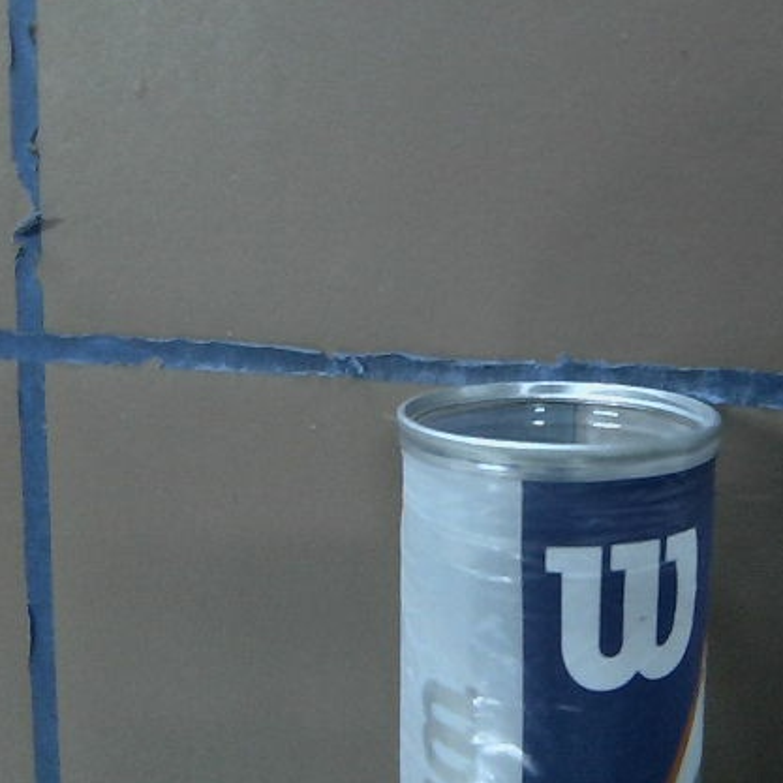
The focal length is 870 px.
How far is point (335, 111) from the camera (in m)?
0.253
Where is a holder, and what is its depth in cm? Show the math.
Position in the image: (556, 588)
Endpoints: (400, 584), (708, 584)
Size in the image = 708 - 400 = 308 px
True size ~ 6.8 cm
Distance = focal length * true size / size in the image = 870 * 6.8 / 308 = 19.2 cm
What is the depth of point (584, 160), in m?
0.239
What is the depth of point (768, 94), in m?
0.226
